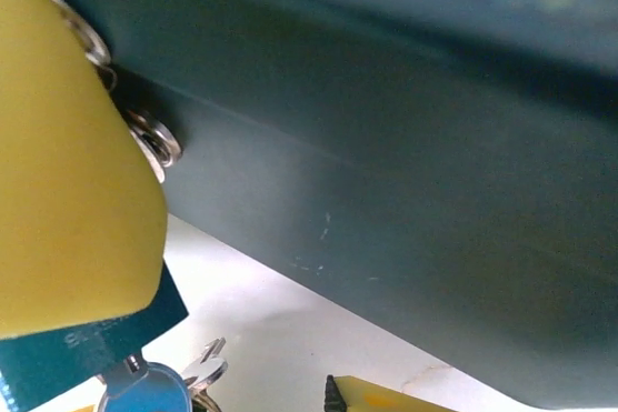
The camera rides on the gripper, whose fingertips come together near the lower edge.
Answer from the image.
Query: lateral offset of the silver key at pixel (142, 391) from the gripper fingers in meters? Roughly is fine. Number only. Use signs: + is right.
Result: -0.02
Query: you need to point at the silver key at pixel (142, 391) - up or down in your camera picture?
Result: up
Query: How far away from the viewer does the silver key at pixel (142, 391) sit in meters? Roughly is fine. Number only.
Result: 0.07
